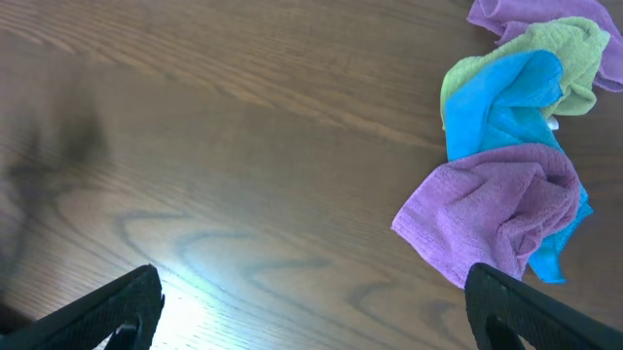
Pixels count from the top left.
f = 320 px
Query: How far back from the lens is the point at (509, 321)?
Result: About 3.0 in
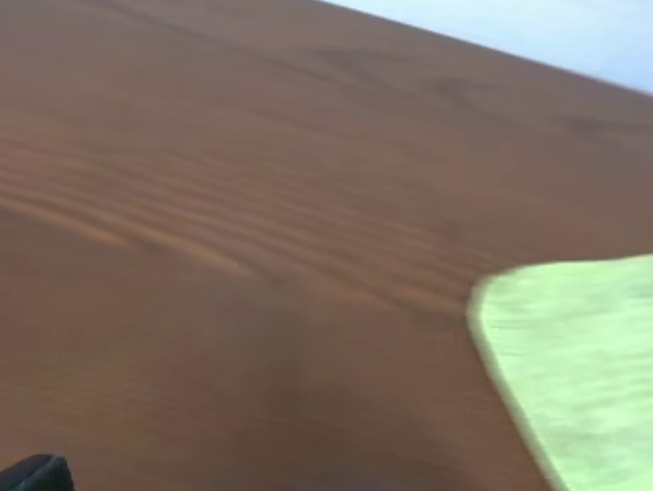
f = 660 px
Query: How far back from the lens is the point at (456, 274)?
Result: About 14.1 in
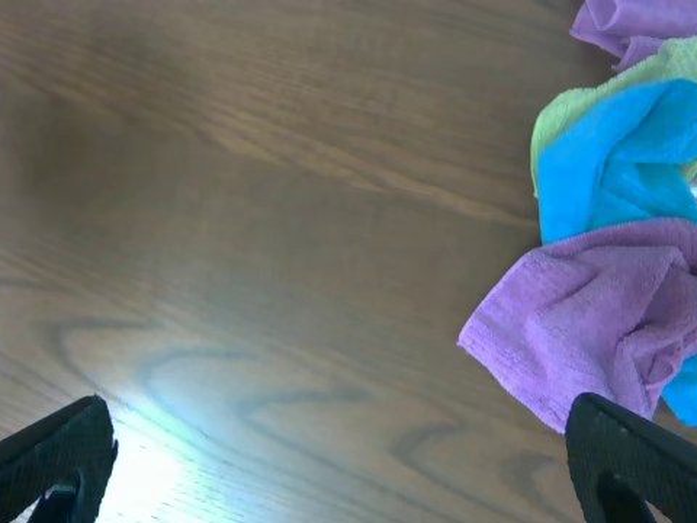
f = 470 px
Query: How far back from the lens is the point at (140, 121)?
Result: About 18.5 in
